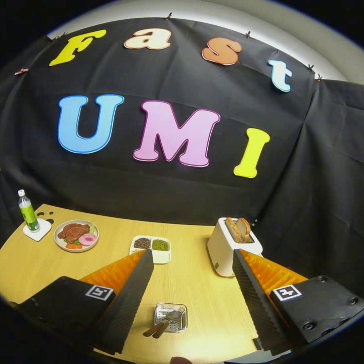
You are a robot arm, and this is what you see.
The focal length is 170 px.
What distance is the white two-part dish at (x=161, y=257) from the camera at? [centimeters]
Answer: 55.9 centimeters
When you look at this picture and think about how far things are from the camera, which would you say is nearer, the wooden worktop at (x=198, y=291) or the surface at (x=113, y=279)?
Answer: the surface at (x=113, y=279)
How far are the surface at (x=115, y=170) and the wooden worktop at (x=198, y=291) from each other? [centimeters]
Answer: 66.6 centimeters
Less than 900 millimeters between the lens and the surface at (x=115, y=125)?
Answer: yes
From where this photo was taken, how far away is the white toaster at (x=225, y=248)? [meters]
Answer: 0.476 meters
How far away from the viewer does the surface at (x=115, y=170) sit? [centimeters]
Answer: 74.4 centimeters
